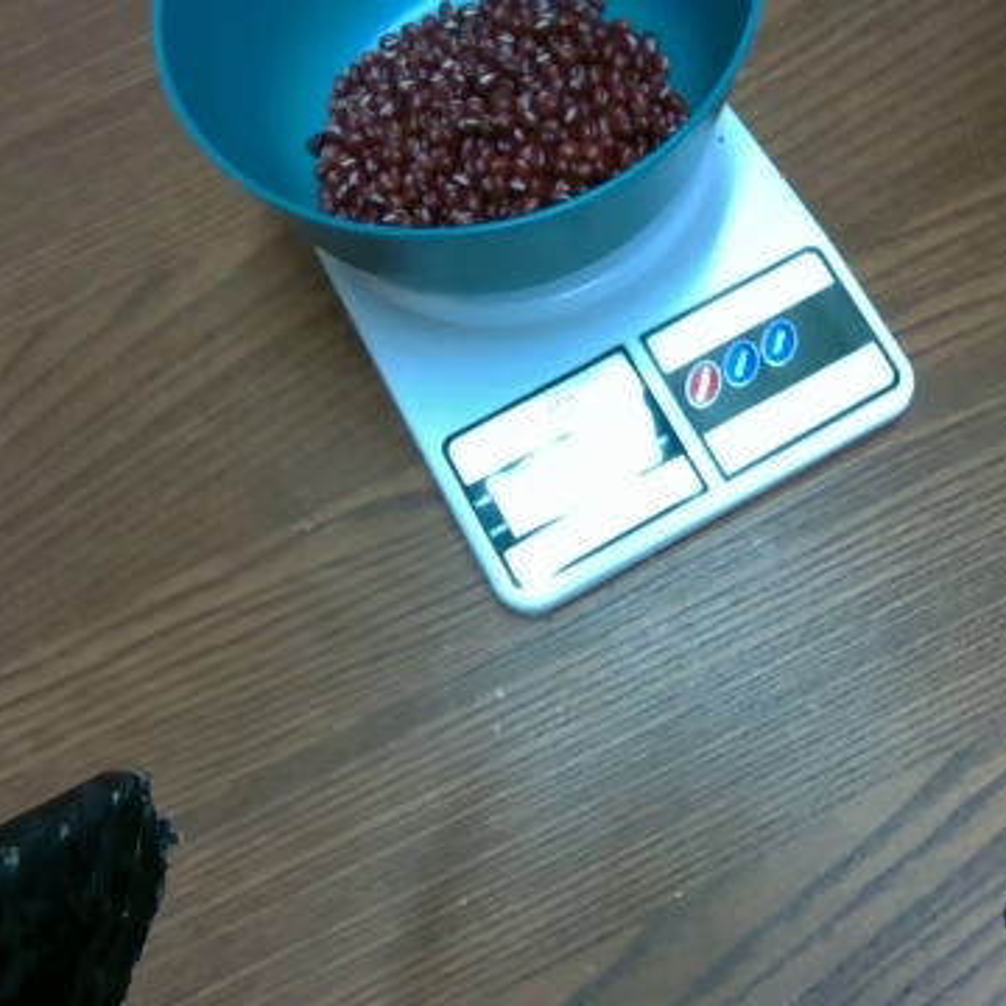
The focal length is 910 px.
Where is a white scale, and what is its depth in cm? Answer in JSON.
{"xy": [621, 392], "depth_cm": 29.3}
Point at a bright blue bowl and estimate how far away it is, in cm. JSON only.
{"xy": [255, 54], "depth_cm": 27.9}
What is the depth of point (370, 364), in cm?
32.6
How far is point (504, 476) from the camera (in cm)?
28.9
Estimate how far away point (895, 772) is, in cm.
27.2
